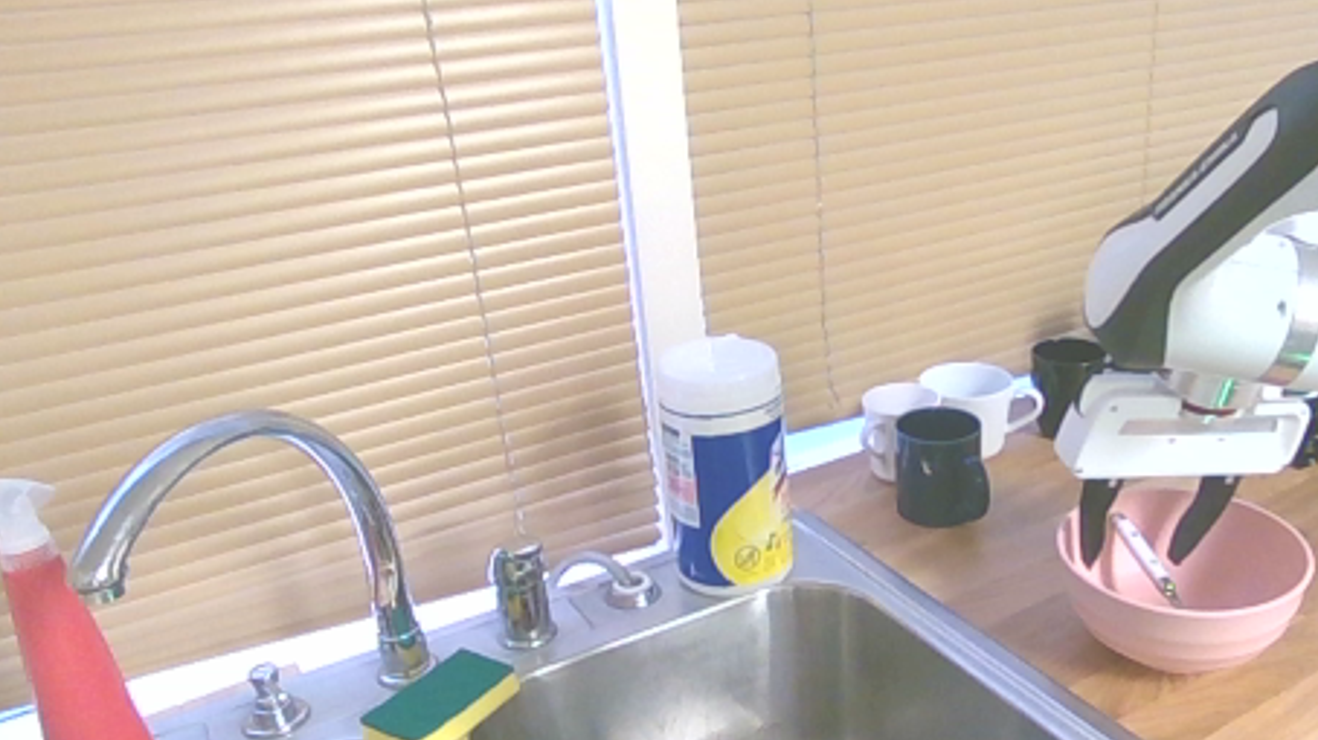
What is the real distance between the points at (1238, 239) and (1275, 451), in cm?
33.4
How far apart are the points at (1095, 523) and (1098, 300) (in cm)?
24.6
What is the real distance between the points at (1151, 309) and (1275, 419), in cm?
26.0
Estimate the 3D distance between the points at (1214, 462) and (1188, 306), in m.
0.243
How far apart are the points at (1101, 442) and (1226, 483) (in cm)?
13.9
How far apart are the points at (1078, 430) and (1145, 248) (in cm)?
19.9
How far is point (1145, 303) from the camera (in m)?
0.686
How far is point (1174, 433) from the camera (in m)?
0.865
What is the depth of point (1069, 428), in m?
0.859
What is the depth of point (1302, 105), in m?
0.558
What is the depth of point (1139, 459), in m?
0.868
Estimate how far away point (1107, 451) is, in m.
0.856
